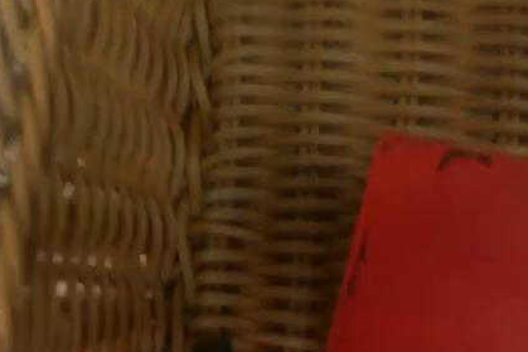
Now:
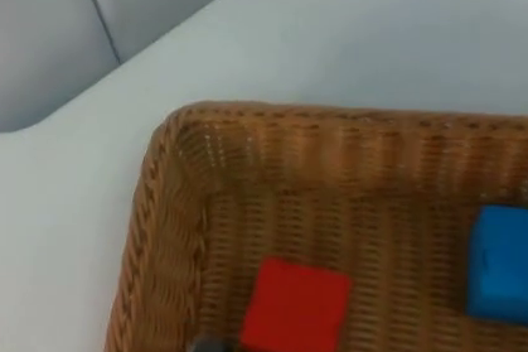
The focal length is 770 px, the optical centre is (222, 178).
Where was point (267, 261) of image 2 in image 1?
[392, 151]
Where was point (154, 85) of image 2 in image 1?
out of view
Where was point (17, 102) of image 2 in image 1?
out of view
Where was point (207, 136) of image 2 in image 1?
out of view
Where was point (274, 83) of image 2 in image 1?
out of view
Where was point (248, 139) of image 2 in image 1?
out of view
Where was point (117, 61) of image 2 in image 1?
out of view
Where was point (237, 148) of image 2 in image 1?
out of view
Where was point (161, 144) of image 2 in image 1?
out of view
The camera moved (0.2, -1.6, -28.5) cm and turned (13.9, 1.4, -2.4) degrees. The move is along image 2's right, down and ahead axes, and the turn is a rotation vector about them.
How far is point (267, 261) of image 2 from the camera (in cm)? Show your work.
Same point in image 1: (392, 151)
Lens distortion: small
With the camera's turn undone = (392, 151) rotated by (-13.9, -1.4, 2.4) degrees = (373, 347)
Shift in x = 373 - 267 = 106 px
Pixels from centre = 373 - 222 = 151 px
Depth = (focal length × move right - pixels from centre × move ahead) / shift = (770 × 0.2 - 151 × (-28.5)) / 106 = (154 - (-4303.5)) / 106 = 4457.5 / 106 = 42.1 cm
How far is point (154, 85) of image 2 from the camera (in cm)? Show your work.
Same point in image 1: out of view, so can't triangulate
Depth by eye ≈ 55.4 cm
